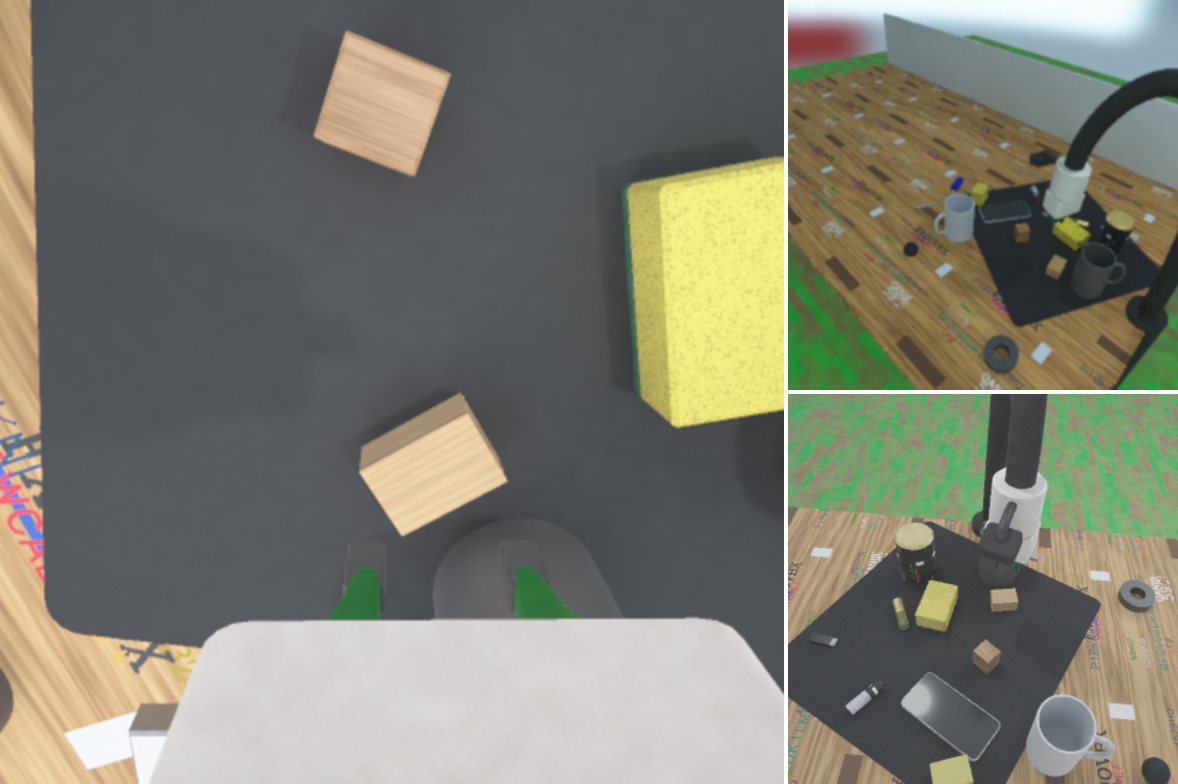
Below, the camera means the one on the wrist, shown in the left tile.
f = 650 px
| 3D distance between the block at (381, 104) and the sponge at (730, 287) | 0.134m |
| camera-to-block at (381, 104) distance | 0.204m |
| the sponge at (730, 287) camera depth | 0.224m |
